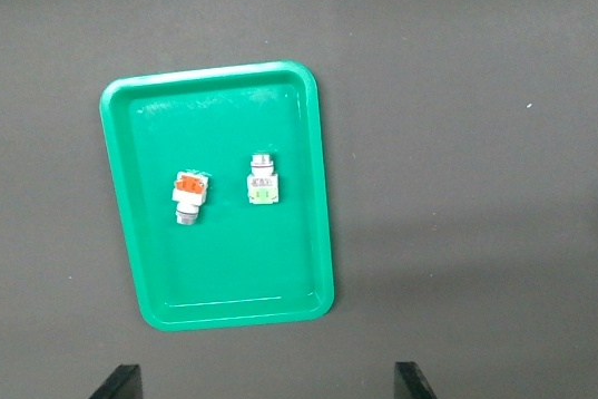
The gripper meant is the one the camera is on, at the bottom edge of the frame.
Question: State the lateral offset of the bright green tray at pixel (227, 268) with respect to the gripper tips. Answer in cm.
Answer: 8.6 left

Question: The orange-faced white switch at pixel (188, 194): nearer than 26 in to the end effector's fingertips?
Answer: Yes.

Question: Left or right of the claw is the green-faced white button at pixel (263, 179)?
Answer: left

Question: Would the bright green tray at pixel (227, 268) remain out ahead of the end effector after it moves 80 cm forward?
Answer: No.

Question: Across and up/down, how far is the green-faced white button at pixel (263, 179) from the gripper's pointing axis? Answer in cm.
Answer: 3.3 left and 9.0 up

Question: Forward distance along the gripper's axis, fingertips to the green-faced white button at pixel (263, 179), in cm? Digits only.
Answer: 38.2

